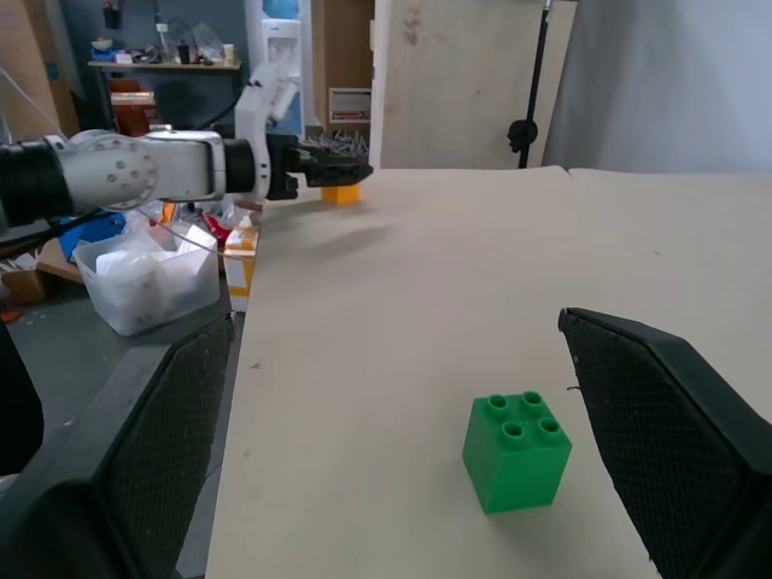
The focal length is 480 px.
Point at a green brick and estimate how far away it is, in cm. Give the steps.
Position in the image: (516, 446)
Edge pixels: (509, 395), (525, 508)
Apparent size = sqrt((525 - 509)^2 + (508 - 395)^2) = 114 px
Real size ≈ 4.8 cm
Distance = focal length * real size / apparent size = 480 * 4.8 / 114 = 20.2 cm
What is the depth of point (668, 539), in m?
0.068
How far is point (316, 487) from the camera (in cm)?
21.2
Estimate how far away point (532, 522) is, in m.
0.199
